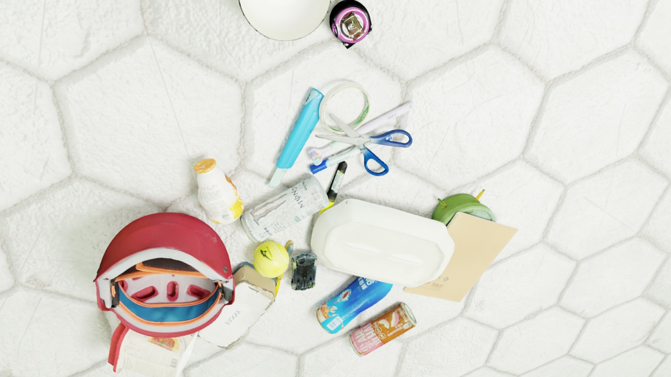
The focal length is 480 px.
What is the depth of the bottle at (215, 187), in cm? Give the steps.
Opposite edges: (197, 161), (233, 221)
Real size across the view ≈ 11.1 cm
Apparent size = √((233 − 197)² + (221 − 161)²) = 70 px
Depth = focal length × real size ÷ apparent size = 480 × 11.1 ÷ 70 = 76.1 cm
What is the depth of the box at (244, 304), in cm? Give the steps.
Opposite edges: (260, 274), (219, 347)
Real size across the view ≈ 16.0 cm
Apparent size = √((260 − 219)² + (347 − 274)²) = 84 px
Depth = focal length × real size ÷ apparent size = 480 × 16.0 ÷ 84 = 91.4 cm
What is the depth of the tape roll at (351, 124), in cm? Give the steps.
Opposite edges: (343, 81), (343, 134)
Real size across the view ≈ 8.2 cm
Apparent size = 134 − 81 = 53 px
Depth = focal length × real size ÷ apparent size = 480 × 8.2 ÷ 53 = 74.3 cm
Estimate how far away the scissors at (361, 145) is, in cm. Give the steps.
Opposite edges: (310, 169), (412, 139)
Real size across the view ≈ 17.4 cm
Apparent size = √((412 − 310)² + (169 − 139)²) = 106 px
Depth = focal length × real size ÷ apparent size = 480 × 17.4 ÷ 106 = 78.8 cm
